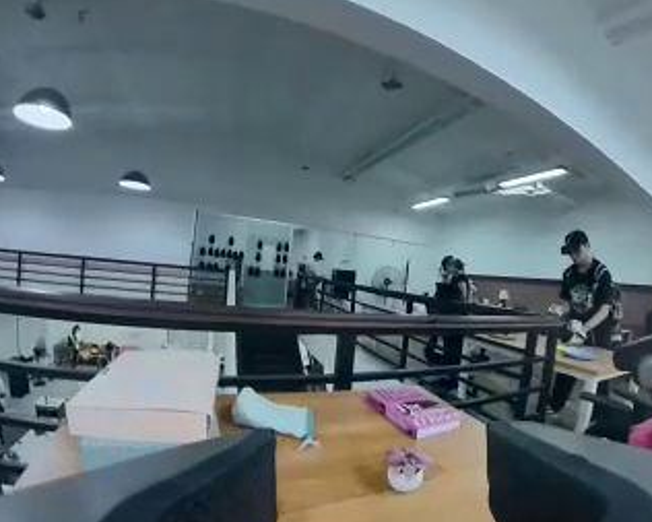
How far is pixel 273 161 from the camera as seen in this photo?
229.18 inches

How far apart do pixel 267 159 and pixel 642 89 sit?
5.682 m

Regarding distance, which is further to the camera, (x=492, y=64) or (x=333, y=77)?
(x=333, y=77)

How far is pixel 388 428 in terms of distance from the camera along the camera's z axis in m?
0.698

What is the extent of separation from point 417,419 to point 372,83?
3739mm

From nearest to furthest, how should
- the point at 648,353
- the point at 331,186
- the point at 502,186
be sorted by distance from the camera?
the point at 648,353
the point at 502,186
the point at 331,186

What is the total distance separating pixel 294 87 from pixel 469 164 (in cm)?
312.2

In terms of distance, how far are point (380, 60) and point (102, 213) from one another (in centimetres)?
536.5

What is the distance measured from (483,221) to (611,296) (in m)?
3.784

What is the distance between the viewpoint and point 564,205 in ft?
14.302

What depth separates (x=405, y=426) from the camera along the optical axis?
686 millimetres

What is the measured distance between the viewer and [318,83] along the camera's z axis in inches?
141.07

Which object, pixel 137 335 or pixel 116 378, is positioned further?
pixel 137 335

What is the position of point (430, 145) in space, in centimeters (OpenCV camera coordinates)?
(159.6, -184.9, 457.6)

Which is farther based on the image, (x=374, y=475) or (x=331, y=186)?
(x=331, y=186)

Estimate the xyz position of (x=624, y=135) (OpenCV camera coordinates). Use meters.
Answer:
(2.313, -1.064, 1.716)

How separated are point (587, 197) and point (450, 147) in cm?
250.0

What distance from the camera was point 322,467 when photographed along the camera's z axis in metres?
0.526

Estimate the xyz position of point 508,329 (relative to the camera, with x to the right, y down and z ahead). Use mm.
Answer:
(862, 324, 1297)

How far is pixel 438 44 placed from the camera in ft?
3.674

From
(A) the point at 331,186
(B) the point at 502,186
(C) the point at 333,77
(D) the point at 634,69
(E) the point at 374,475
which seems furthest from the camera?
(A) the point at 331,186

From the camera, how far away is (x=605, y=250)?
3.700m

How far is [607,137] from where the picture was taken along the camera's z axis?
159.6 cm
